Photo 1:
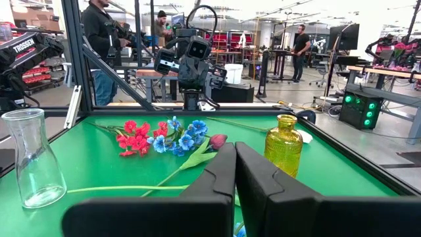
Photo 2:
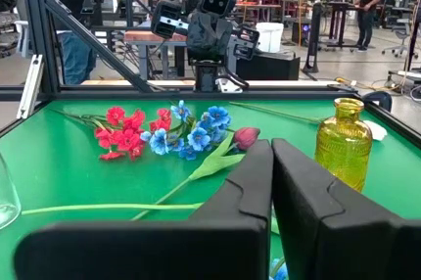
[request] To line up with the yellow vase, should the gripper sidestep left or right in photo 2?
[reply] right
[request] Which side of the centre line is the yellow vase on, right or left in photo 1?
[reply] right
